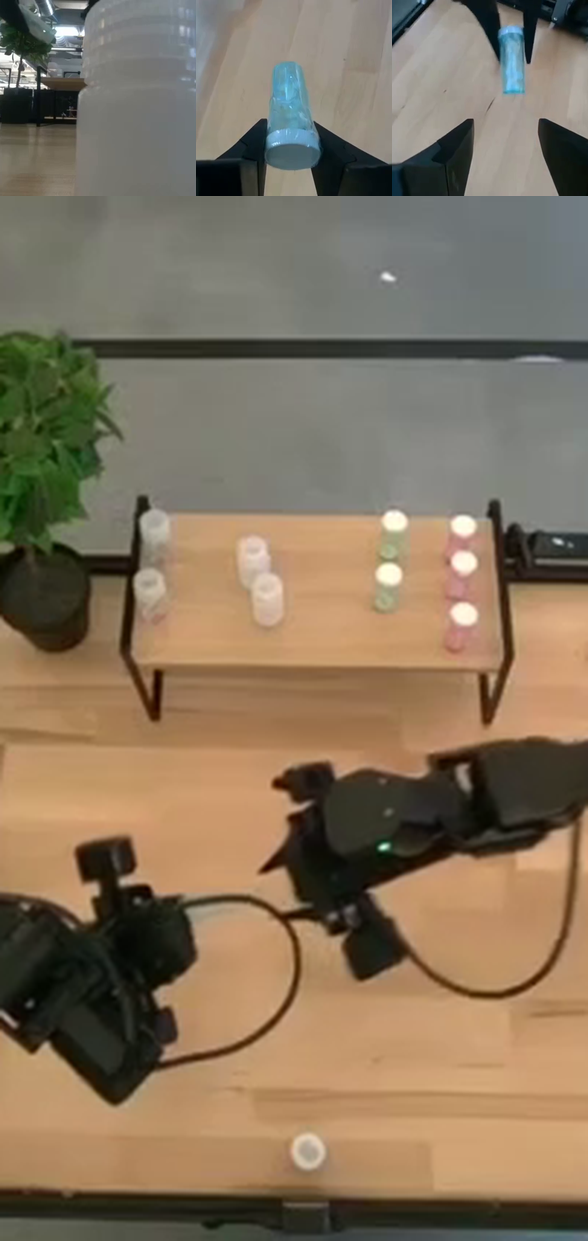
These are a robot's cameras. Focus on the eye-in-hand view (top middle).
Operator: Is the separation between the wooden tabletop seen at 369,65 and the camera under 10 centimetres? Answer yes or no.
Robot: no
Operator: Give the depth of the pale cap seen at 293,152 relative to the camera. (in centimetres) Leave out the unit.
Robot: 7.5
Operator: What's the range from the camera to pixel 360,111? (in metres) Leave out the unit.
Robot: 0.251
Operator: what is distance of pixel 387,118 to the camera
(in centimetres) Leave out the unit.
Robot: 23.9
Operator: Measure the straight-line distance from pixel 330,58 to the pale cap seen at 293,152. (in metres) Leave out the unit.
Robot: 0.233
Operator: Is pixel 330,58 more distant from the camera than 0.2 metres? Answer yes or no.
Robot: yes
